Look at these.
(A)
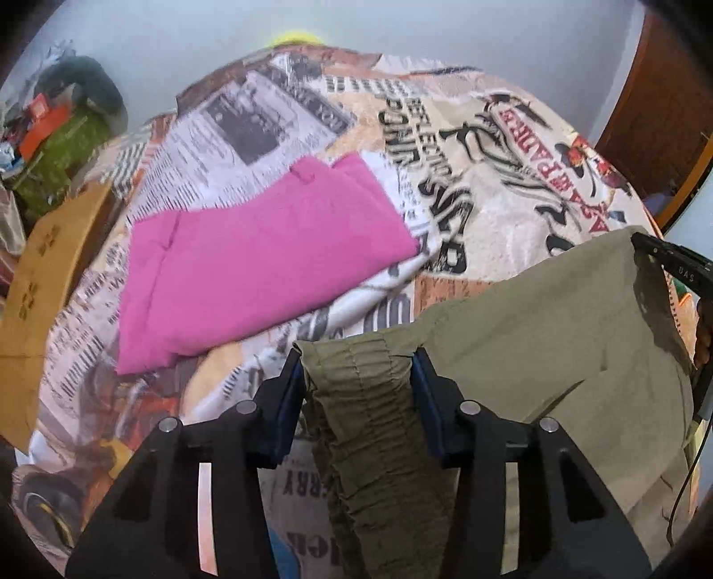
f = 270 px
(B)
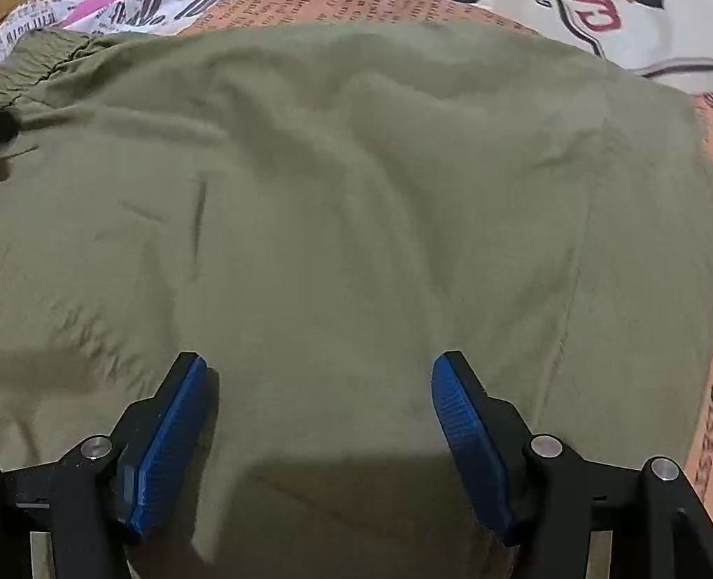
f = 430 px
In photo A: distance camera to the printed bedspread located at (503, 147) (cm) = 29.4
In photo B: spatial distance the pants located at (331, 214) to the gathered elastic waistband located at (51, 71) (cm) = 17.5
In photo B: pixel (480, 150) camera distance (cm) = 15.0
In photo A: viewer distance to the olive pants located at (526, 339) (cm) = 14.0
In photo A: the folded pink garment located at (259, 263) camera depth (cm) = 18.1
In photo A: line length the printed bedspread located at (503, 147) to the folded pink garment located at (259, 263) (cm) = 33.3
